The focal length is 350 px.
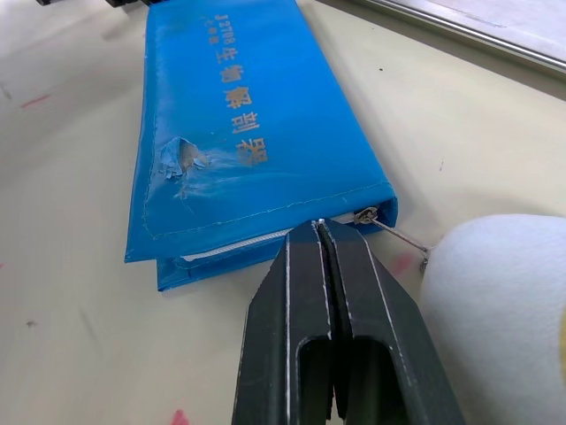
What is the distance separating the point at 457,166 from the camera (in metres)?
0.126

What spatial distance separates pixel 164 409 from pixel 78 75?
204 mm

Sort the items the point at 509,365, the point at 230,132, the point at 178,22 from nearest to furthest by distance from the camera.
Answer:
the point at 509,365
the point at 230,132
the point at 178,22

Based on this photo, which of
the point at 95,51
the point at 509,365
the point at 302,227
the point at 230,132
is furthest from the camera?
the point at 95,51

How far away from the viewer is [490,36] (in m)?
0.163

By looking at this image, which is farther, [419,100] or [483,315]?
[419,100]

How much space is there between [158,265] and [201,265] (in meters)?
0.018

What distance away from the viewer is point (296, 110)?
0.408ft

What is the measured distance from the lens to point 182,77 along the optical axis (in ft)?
0.492

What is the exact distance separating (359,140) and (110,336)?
0.102m

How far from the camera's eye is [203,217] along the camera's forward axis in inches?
4.18

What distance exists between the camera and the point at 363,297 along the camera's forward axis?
0.063 meters

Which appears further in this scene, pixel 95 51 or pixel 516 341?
pixel 95 51

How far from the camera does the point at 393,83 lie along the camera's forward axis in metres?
0.159

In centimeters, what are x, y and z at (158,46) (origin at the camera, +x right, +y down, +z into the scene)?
(-6.2, -8.1, 17.1)

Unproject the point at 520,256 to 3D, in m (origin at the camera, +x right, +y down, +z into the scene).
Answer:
(0.054, 0.011, 0.078)

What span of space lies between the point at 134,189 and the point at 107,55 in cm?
15.5

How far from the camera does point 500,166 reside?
0.124 m

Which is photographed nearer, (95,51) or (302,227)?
(302,227)

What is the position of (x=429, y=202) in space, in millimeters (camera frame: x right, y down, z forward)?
(50, -3, 118)

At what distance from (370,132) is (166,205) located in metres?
0.085

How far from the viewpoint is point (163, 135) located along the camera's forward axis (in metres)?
0.128

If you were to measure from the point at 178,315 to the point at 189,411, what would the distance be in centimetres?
2.7
